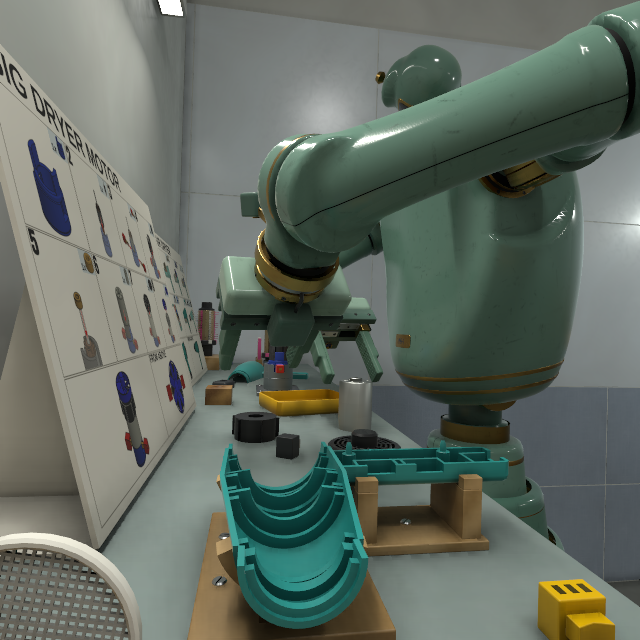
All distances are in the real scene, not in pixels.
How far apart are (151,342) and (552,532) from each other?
2.631 feet

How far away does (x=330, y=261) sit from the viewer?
13.92 inches

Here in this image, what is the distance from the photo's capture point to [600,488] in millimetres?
1623

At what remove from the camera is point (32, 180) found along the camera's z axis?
0.887 feet

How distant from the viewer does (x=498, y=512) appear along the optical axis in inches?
12.53

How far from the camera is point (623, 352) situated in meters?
1.640

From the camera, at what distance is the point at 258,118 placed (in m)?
1.439

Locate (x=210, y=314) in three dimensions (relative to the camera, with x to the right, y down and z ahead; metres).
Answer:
(-0.297, -0.015, 1.211)

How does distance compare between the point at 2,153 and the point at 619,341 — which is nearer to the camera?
the point at 2,153

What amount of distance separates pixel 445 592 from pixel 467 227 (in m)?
0.569

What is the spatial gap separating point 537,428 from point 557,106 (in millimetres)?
1549

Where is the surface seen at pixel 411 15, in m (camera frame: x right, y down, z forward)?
(0.313, -1.043, 1.529)

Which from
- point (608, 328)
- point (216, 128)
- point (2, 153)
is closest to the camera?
point (2, 153)

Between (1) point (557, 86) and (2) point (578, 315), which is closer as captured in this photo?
(1) point (557, 86)

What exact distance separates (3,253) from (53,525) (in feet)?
0.897

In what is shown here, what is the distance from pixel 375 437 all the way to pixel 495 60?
5.350 ft

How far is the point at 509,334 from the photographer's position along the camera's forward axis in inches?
26.79

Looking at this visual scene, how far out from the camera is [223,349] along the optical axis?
43.1 centimetres

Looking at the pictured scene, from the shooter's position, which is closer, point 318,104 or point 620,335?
point 318,104

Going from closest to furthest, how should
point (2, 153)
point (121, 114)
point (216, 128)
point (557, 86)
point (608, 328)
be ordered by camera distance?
1. point (2, 153)
2. point (557, 86)
3. point (121, 114)
4. point (216, 128)
5. point (608, 328)

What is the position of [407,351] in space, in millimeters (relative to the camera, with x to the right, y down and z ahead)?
(156, 56, 798)

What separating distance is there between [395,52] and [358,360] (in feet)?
3.441

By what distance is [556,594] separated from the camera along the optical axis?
187 millimetres
